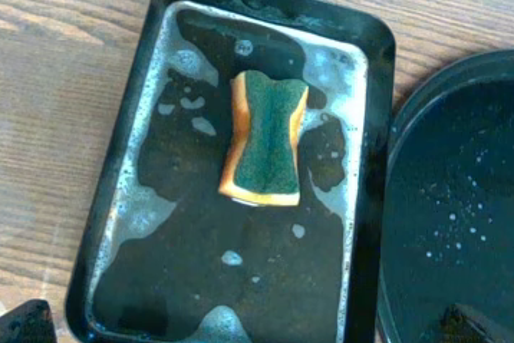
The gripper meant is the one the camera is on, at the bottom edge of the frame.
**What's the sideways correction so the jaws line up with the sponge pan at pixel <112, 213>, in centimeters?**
8.9 left

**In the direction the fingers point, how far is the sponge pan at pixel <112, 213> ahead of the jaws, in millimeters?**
192

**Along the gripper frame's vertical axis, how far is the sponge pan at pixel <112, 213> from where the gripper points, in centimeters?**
9.5 down

